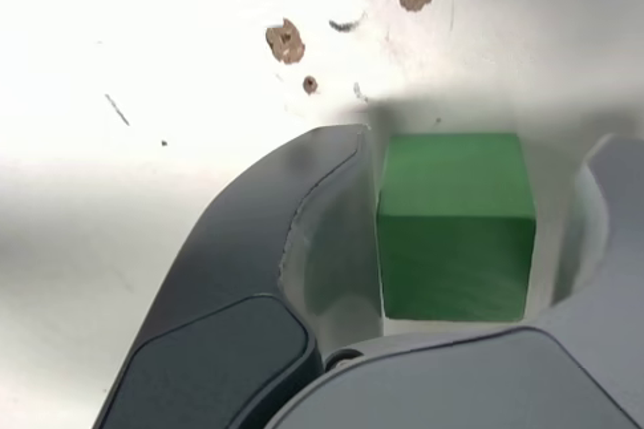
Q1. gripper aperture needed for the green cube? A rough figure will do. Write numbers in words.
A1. four centimetres

